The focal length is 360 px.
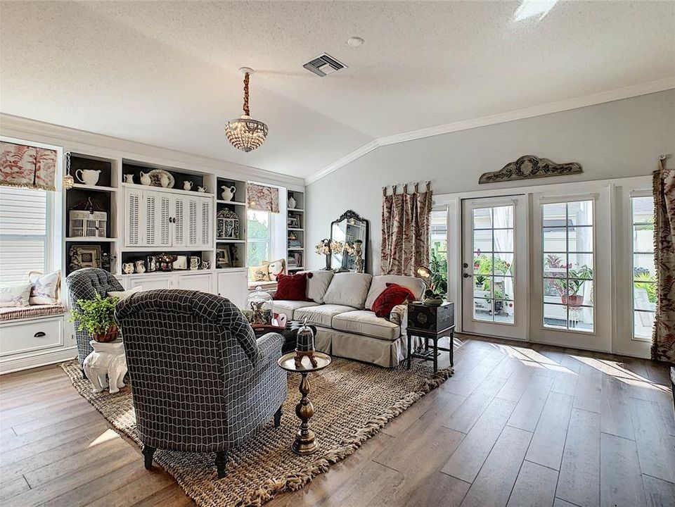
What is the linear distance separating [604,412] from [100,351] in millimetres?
3985

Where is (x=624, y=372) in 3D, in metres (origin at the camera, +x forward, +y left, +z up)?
(3.54, -2.78, -1.15)

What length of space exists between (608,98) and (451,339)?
10.3 ft

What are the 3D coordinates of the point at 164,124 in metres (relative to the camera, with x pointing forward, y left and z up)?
(4.24, 2.02, 1.50)

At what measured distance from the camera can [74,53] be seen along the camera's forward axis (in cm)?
293

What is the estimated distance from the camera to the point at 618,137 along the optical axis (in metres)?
4.00

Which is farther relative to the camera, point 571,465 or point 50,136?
point 50,136

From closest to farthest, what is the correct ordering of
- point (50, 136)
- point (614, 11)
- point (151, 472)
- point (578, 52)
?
point (151, 472) < point (614, 11) < point (578, 52) < point (50, 136)

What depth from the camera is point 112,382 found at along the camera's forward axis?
9.95ft

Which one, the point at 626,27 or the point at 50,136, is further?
the point at 50,136

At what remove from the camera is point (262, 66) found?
3.39 meters

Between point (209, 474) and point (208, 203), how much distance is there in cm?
409

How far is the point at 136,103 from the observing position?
3.73 metres

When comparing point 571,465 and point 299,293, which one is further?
point 299,293

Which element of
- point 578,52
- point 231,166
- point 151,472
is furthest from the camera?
point 231,166

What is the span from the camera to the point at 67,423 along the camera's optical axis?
257 centimetres

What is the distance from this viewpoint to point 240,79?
144 inches

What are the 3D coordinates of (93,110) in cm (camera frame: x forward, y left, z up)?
(372, 249, 146)

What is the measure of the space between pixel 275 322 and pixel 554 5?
332cm

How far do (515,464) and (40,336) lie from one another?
442 cm

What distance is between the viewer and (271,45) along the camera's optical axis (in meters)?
3.01

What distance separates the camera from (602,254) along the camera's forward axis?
4128 millimetres

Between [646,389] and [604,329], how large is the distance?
1137mm
